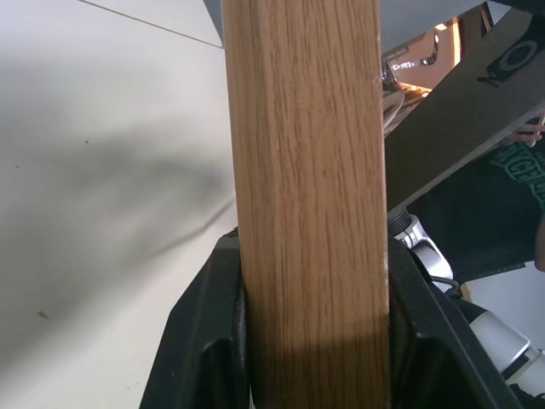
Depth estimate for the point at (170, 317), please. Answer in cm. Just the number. 6.4
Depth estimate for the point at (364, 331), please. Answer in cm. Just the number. 6.6
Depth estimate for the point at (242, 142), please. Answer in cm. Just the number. 7.3
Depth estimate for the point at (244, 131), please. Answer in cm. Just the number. 7.3
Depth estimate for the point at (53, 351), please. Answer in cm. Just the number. 17.6
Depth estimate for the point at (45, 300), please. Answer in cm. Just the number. 18.1
